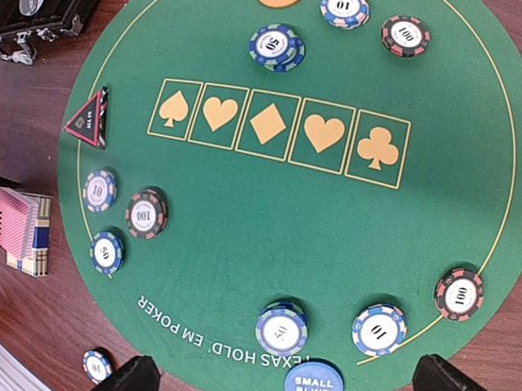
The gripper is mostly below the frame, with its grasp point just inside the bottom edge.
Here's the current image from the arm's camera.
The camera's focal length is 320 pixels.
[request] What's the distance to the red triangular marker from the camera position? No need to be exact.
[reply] Approx. 28 cm.
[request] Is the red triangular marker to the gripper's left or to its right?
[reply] Left.
